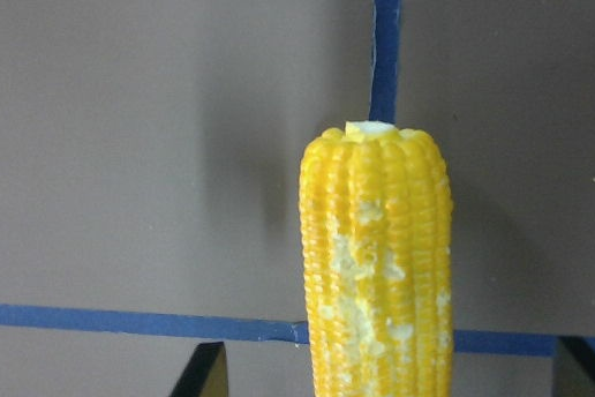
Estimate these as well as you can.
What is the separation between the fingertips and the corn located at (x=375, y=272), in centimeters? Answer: 2.3 centimeters
